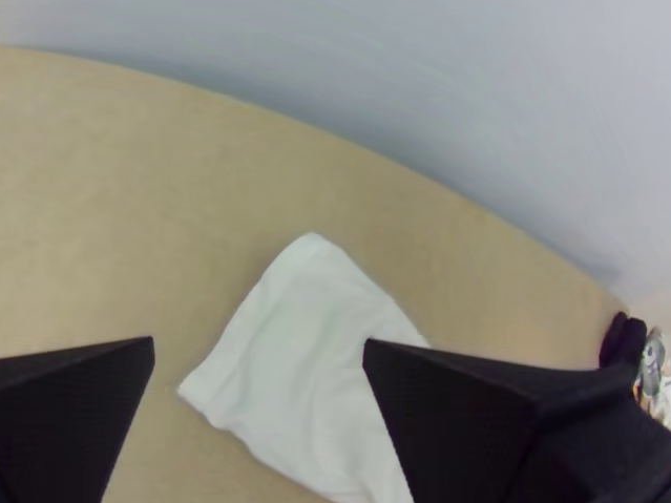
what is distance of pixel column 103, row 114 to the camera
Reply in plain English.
Pixel column 103, row 114 is at a depth of 0.248 meters.
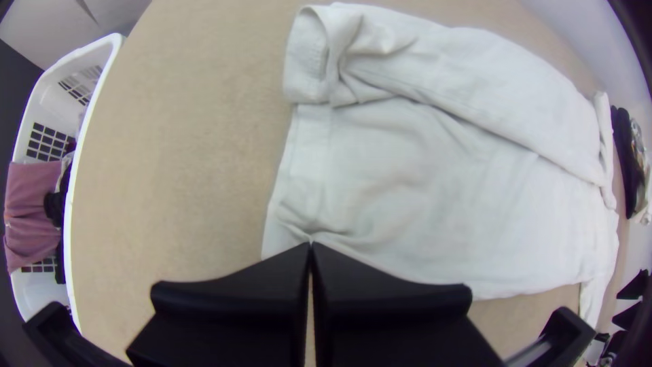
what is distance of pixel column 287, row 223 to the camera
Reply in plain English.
Pixel column 287, row 223 is at a depth of 0.137 meters.
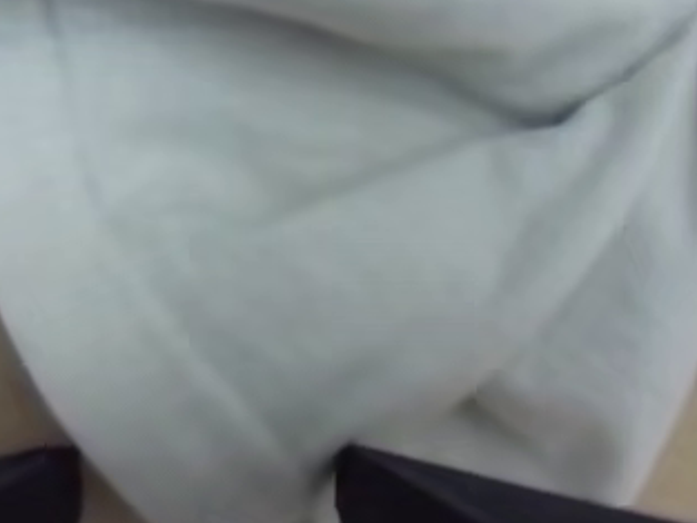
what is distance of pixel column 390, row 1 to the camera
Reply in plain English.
Pixel column 390, row 1 is at a depth of 0.106 meters.
